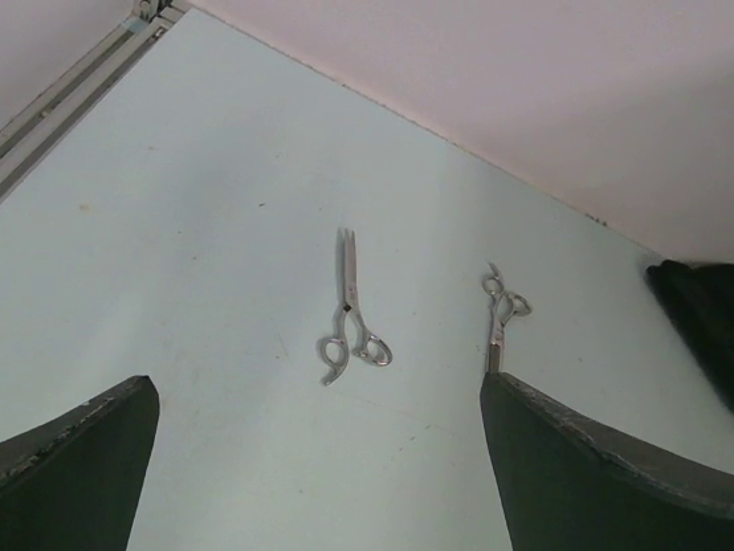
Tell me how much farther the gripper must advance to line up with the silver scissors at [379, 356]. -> 20.0 centimeters.
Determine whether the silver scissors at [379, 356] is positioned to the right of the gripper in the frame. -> Yep.
